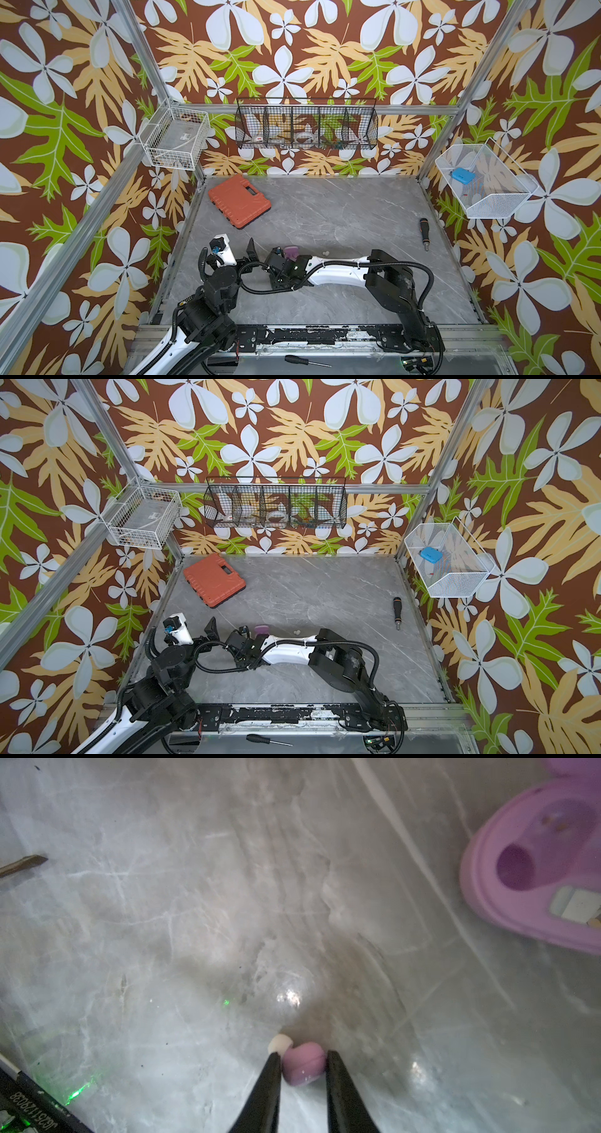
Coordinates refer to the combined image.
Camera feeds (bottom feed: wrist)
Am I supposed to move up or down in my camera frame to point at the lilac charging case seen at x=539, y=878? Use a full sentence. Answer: In the camera picture, the jaws need to travel toward the lilac charging case seen at x=539, y=878 by going up.
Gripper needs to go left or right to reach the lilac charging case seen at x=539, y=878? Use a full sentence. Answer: Relative to the gripper, the lilac charging case seen at x=539, y=878 is on the right.
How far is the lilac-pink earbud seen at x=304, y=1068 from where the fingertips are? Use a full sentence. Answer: The distance separating the lilac-pink earbud seen at x=304, y=1068 from the fingertips is 0.2 in.
